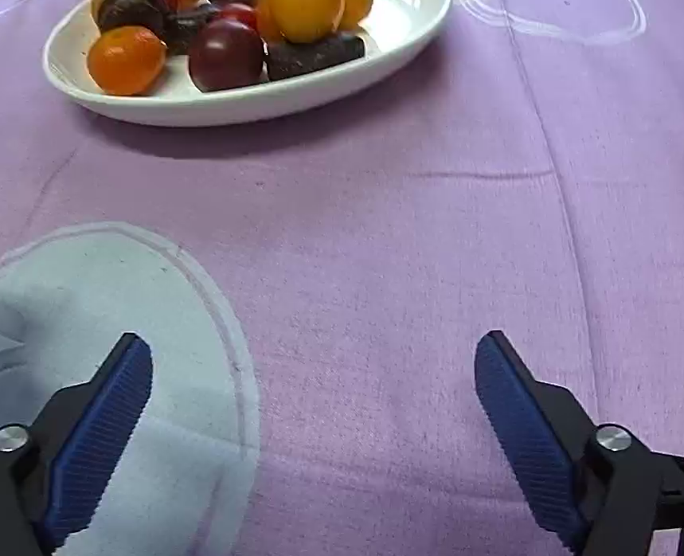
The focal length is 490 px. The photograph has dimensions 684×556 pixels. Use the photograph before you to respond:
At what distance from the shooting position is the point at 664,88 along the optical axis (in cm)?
22.9

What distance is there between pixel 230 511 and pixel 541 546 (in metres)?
0.088

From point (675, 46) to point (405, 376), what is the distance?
0.297 metres

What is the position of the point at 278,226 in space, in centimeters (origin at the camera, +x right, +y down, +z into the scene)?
(-2.5, -2.0, 19.0)

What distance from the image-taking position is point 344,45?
0.673 ft

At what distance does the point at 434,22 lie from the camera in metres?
0.214

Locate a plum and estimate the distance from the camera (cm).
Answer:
[227,55], 20.4 cm

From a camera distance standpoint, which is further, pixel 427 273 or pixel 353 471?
pixel 427 273

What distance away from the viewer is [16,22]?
0.343 m

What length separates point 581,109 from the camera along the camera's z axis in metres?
0.223

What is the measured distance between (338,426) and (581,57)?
24.9 cm

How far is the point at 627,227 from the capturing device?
0.178m

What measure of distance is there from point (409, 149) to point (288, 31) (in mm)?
81

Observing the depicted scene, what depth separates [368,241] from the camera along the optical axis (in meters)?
0.185

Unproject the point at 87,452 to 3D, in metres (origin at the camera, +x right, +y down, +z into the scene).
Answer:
(-0.046, 0.034, 0.078)

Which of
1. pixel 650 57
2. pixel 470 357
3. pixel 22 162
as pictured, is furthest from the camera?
pixel 650 57

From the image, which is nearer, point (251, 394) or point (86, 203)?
point (251, 394)

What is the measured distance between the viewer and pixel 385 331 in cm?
16.2
